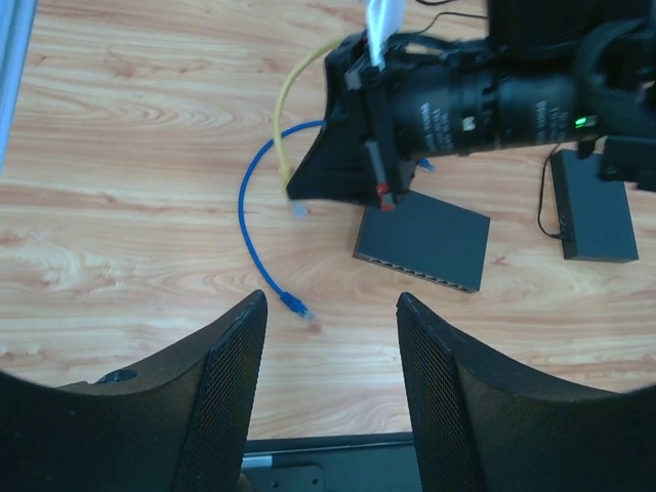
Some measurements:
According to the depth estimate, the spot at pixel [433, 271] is 47.6 cm from the camera.
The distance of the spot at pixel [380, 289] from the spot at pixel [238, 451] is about 38.5 cm.
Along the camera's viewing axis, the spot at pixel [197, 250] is 45.2 cm out.
